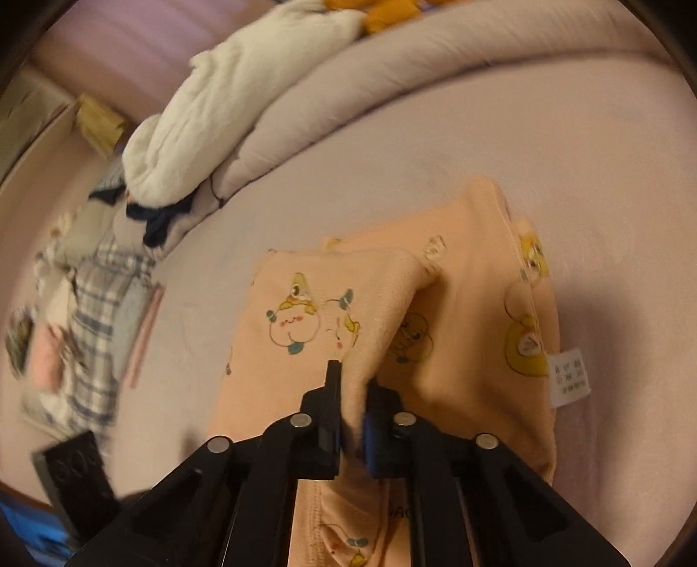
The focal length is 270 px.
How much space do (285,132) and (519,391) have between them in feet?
1.293

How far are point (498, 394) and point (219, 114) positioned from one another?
0.467 m

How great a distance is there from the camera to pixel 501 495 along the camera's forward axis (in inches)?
1.73

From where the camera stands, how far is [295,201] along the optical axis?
27.7 centimetres

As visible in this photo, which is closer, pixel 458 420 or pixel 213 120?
pixel 458 420

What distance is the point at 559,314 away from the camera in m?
0.090

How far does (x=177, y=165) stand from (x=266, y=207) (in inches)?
8.90

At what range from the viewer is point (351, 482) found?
0.089m

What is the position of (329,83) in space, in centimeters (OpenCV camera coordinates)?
(-2.3, -27.3, 25.9)

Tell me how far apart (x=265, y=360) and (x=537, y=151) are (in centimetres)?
22.3

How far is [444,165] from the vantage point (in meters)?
0.165

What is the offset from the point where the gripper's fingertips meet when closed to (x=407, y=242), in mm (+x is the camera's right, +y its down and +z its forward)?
(34, -70, 24)

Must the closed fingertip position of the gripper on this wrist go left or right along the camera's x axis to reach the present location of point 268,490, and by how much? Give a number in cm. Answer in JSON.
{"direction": "left", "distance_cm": 2.0}

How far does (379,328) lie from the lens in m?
0.103

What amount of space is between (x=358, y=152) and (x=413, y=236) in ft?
0.481

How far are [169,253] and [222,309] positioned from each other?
556 mm

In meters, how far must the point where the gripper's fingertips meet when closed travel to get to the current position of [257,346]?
0.073

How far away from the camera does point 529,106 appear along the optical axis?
0.445 ft

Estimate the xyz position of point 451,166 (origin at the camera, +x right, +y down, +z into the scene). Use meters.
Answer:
(0.071, -0.092, 0.161)

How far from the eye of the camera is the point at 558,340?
0.086 m

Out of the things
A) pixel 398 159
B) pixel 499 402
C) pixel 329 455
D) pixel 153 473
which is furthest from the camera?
pixel 153 473

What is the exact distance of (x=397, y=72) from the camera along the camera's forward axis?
22.0cm

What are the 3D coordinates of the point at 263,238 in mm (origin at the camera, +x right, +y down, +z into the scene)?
(-94, -68, 284)

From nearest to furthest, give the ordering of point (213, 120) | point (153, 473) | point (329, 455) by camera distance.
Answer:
point (329, 455) < point (153, 473) < point (213, 120)

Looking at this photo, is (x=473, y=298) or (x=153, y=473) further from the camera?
(x=153, y=473)

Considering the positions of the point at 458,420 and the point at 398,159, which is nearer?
the point at 458,420

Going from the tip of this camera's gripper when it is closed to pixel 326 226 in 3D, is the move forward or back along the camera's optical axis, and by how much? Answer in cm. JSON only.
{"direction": "forward", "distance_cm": 8.8}
